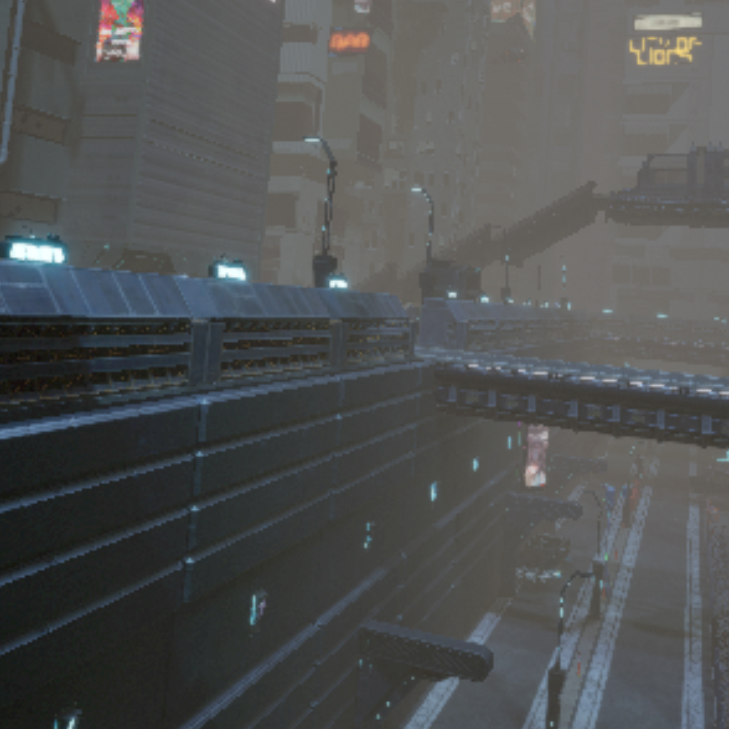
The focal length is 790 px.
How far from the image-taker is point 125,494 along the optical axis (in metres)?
13.1

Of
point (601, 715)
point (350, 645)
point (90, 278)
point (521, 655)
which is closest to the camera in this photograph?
point (90, 278)

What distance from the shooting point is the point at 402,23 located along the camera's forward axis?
74701 mm

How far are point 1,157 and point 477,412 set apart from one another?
57.5 feet

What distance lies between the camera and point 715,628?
34.8 m

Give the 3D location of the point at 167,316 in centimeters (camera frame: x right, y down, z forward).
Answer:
(-343, -95, 1426)

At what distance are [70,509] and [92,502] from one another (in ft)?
1.47

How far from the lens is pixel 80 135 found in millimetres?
29546

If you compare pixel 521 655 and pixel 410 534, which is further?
pixel 521 655

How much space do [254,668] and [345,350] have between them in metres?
7.60

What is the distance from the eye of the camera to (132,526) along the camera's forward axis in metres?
13.5

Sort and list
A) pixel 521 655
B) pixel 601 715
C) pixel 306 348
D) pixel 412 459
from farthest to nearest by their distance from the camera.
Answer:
pixel 521 655 → pixel 601 715 → pixel 412 459 → pixel 306 348

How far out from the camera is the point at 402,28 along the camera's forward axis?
74722mm

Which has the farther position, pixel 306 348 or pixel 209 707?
pixel 306 348

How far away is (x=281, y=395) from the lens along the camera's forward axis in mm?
17379

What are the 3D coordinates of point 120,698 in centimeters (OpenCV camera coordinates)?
(-387, 521, 1411)

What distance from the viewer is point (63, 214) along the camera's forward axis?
98.4ft

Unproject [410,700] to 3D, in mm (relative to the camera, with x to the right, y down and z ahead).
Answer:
(1683, 11075, 29032)

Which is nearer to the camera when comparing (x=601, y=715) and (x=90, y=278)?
(x=90, y=278)

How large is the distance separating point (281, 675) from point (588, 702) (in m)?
16.1

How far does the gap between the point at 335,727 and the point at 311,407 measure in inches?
357

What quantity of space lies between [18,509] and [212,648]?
6651 mm

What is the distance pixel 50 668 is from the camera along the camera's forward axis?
40.0ft
